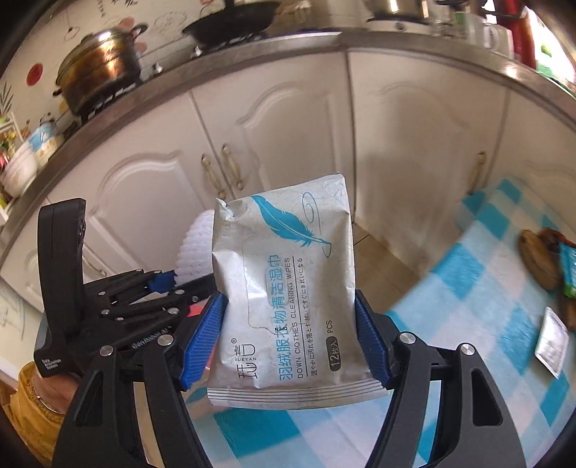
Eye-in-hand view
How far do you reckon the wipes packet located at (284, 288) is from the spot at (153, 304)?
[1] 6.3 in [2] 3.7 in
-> [2] 3.7 in
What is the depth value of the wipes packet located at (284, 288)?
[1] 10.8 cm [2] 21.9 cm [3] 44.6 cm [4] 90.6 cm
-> [1] 10.8 cm
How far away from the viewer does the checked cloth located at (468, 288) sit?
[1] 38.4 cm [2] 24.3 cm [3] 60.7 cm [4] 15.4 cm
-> [4] 15.4 cm
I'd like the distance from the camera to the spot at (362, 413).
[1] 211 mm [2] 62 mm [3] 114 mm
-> [3] 114 mm
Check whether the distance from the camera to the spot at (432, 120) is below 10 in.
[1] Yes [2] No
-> [2] No
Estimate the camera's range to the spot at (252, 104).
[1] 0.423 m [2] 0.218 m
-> [1] 0.423 m
